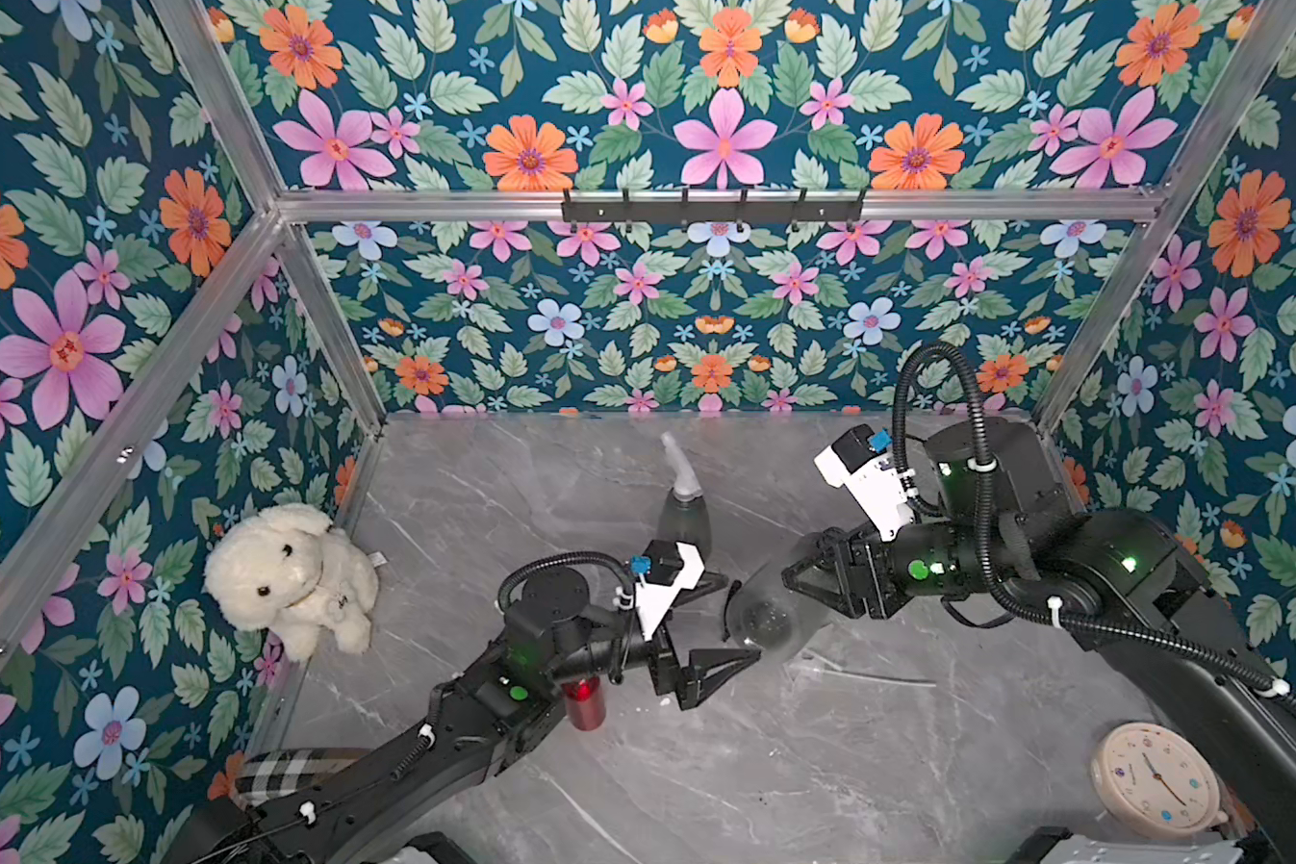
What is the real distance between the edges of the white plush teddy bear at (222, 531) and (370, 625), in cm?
21.7
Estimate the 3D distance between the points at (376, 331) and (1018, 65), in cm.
96.5
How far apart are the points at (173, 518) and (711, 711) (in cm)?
67.5
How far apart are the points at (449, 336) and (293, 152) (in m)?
0.32
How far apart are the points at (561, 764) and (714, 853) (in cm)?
20.8
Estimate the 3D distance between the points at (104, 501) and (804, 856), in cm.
80.4
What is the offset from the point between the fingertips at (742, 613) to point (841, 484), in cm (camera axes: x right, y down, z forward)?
7.0, -12.9, -12.2
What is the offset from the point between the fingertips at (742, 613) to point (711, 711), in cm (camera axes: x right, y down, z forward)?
-2.0, 16.5, 20.6
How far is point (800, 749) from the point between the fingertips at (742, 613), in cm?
27.7
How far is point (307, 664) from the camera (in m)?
0.96
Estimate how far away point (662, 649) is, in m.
0.63
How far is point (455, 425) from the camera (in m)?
1.23
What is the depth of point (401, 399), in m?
1.25
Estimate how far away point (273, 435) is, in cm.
98.9
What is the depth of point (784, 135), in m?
0.89
